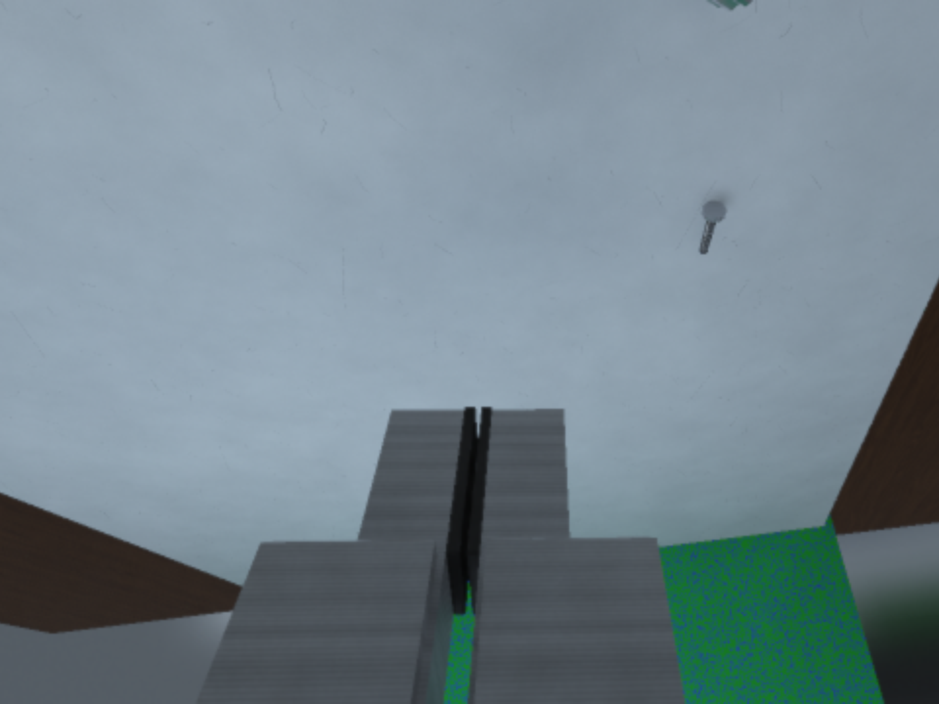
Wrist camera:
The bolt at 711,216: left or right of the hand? Right.
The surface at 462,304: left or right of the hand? Left.
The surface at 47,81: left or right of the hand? Left.
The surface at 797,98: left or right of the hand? Right.
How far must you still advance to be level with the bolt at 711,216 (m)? 0.229 metres.
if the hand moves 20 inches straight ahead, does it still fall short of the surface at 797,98 No.
